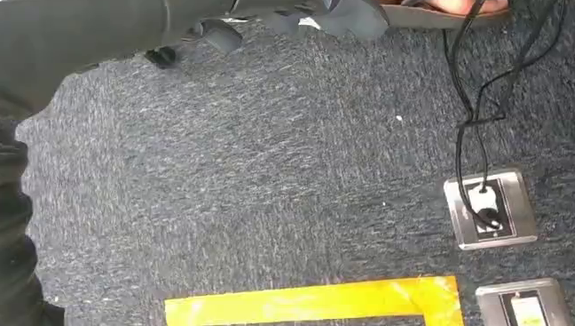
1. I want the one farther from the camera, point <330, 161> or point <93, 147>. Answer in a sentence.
Point <93, 147> is further.
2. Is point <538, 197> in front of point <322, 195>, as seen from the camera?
Yes.
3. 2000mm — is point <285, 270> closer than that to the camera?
Yes.
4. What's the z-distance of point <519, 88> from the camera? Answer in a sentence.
I'd say 584mm.
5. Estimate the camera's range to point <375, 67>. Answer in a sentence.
It's about 671mm away.
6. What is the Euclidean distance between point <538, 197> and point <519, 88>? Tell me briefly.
Approximately 171mm.
